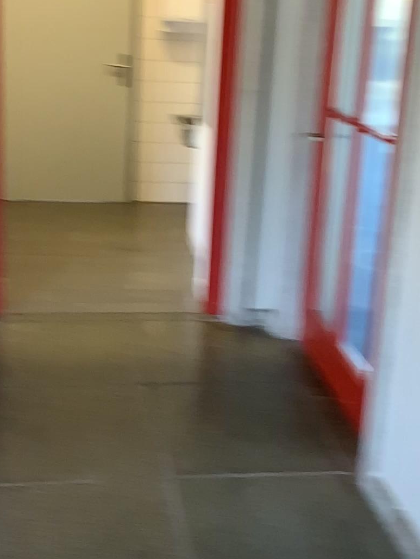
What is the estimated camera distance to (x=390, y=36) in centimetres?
297

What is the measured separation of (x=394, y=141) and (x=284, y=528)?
4.17 feet

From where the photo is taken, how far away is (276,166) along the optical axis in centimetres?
394

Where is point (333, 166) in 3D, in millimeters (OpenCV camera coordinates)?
(507, -466, 3540)

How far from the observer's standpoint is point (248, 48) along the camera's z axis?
152 inches

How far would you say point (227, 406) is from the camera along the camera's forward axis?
3.38m

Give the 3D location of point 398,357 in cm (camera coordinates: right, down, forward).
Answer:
(58, 24, 270)

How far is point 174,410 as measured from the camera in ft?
10.9

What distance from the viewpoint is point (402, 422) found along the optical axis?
8.80ft

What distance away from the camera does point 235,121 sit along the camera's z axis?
13.1 feet

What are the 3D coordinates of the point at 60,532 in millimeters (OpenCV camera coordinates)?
(-433, 729, 2566)

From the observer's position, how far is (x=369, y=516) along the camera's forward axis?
2.74 meters

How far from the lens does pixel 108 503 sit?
8.91 ft
